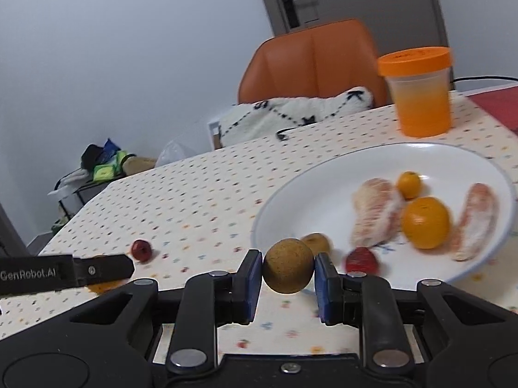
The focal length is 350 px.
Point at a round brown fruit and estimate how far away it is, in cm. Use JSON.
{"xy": [288, 264], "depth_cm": 12.7}
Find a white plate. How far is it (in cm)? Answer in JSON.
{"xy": [443, 153], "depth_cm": 29.9}
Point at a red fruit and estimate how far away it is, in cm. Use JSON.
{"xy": [361, 260], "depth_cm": 22.5}
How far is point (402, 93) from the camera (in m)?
0.42
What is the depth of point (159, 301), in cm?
8.6
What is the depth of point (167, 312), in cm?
8.7
